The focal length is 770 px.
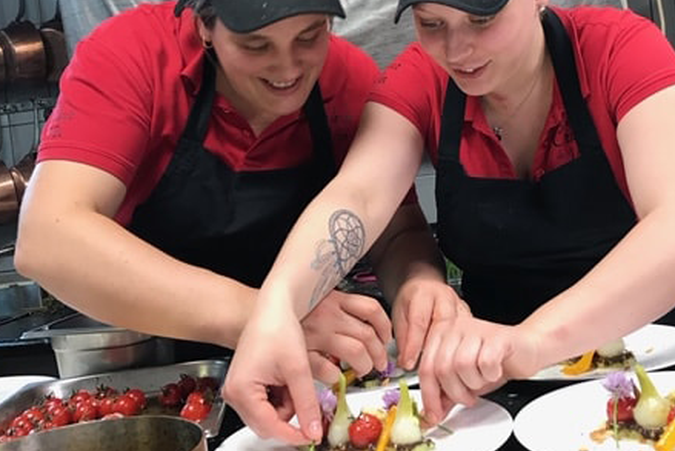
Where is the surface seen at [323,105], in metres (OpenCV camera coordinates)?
(-0.03, -0.24, 1.53)

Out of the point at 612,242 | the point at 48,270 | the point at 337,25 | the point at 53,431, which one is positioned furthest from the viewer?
the point at 337,25

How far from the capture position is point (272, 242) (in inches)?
63.8

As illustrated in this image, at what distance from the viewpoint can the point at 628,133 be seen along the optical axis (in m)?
1.18

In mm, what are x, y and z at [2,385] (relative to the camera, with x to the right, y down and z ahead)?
(-693, 330, 1682)

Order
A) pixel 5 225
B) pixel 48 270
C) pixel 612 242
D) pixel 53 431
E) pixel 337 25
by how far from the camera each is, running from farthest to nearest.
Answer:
pixel 5 225, pixel 337 25, pixel 612 242, pixel 48 270, pixel 53 431

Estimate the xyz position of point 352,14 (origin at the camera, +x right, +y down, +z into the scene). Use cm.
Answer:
(5, -74, 270)

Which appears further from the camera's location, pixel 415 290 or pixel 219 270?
pixel 219 270

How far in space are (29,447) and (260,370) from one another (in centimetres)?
28

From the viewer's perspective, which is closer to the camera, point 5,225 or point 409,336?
point 409,336

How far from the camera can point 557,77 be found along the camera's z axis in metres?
1.37

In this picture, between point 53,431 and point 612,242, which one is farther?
point 612,242

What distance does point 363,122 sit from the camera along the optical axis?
4.59 feet

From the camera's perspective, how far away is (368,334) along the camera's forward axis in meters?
1.20

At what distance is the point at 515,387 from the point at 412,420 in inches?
10.7

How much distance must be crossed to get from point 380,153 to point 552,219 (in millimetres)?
370

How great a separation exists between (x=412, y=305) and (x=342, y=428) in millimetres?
308

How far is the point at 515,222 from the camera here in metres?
1.46

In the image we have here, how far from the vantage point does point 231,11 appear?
1190mm

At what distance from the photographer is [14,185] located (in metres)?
3.23

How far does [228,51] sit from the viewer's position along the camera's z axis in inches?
51.1

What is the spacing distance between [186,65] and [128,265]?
1.43 ft

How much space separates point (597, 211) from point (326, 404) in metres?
0.67
